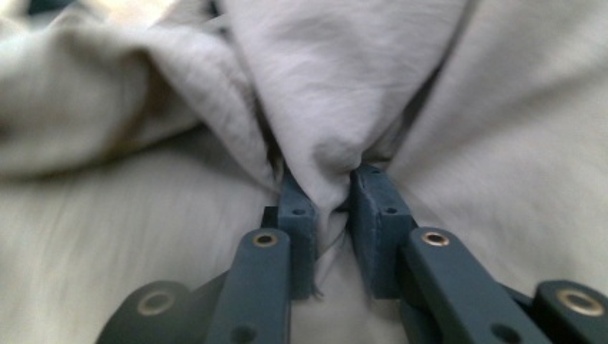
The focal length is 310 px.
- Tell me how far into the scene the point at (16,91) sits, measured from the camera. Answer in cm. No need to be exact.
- 8 cm
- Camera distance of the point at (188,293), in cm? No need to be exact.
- 6 cm
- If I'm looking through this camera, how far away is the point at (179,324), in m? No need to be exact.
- 0.05 m
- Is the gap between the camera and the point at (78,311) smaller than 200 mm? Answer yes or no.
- Yes
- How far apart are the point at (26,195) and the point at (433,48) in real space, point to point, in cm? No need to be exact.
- 17 cm
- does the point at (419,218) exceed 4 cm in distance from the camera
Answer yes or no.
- Yes
